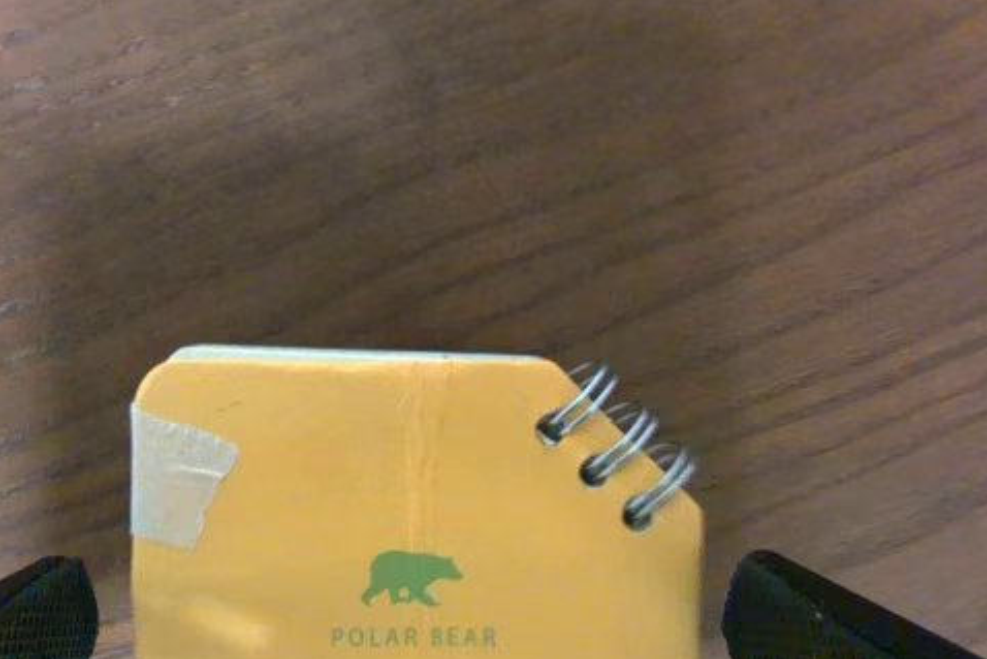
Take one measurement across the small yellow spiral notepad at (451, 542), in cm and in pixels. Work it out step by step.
True span ≈ 7.9 cm
Endpoints: (134, 540), (700, 544)
Span in pixels = √((700 - 134)² + (544 - 540)²) = 566 px
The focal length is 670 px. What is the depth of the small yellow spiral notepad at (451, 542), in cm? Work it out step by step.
Depth = focal length × true span / span in pixels = 670 × 7.9 / 566 = 9.4 cm
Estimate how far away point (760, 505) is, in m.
0.111
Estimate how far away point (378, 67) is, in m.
0.109
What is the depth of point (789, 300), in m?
0.111
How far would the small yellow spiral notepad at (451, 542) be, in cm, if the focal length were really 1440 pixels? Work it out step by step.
Depth = focal length × true span / span in pixels = 1440 × 7.9 / 566 = 20.1 cm
